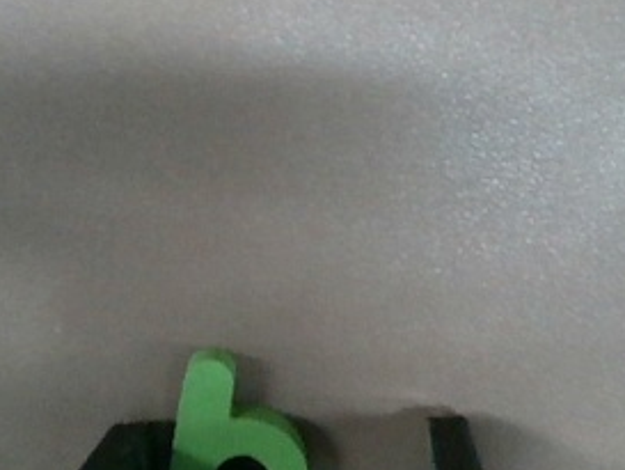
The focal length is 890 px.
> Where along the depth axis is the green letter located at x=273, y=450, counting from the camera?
~149 millimeters
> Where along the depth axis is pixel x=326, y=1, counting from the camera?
~148 millimeters
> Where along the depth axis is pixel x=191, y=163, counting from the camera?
~151 millimeters
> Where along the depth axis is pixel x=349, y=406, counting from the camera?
~157 millimeters
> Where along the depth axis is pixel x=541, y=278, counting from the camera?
~154 millimeters
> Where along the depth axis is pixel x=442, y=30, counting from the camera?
~149 millimeters
